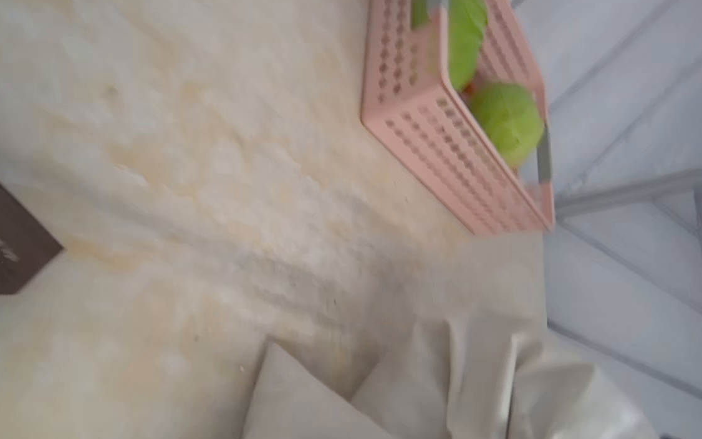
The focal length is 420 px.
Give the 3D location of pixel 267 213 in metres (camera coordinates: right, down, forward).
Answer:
(-0.056, -0.002, 0.274)

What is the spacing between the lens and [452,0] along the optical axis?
388 mm

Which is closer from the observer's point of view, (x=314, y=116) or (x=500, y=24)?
(x=314, y=116)

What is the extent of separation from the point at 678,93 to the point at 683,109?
36mm

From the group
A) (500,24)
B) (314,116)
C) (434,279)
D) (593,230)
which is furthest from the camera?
(593,230)

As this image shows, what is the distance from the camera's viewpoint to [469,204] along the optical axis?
19.49 inches

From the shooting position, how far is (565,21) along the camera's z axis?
567mm

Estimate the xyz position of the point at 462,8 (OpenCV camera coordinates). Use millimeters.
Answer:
(85, -159, 396)

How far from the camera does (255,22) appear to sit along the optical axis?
30.0 centimetres

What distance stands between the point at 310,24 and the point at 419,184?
0.191 m

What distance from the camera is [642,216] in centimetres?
83.0

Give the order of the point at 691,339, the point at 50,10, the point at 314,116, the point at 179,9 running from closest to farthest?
the point at 50,10, the point at 179,9, the point at 314,116, the point at 691,339

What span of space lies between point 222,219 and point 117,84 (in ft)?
0.282

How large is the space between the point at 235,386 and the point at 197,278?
6.3 centimetres

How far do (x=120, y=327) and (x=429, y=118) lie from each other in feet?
0.943

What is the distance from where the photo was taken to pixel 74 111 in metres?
0.180

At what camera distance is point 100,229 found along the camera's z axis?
0.179 meters

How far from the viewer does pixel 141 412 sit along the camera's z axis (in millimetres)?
176

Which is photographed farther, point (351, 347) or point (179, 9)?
point (351, 347)

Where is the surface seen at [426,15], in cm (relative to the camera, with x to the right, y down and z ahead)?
(5.4, -14.8, 37.6)

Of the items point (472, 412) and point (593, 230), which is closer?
point (472, 412)

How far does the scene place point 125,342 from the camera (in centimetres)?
17.7

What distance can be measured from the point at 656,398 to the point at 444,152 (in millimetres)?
583
